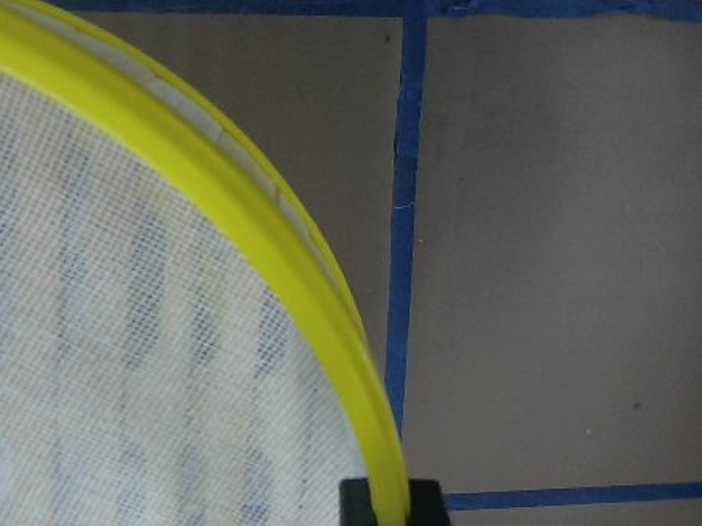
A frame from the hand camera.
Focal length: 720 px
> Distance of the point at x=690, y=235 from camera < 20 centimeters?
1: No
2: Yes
1
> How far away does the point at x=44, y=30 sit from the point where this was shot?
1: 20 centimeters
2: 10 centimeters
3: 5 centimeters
2
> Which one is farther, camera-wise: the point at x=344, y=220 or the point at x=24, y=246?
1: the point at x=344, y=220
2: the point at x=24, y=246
1
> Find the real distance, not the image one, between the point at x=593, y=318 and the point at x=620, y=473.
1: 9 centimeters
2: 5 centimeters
1
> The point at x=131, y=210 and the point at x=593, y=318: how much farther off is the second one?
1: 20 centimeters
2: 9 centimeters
1
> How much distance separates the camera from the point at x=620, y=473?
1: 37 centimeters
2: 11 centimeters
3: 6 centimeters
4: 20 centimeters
1
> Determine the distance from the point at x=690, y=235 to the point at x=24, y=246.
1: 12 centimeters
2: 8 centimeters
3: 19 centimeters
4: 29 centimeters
4
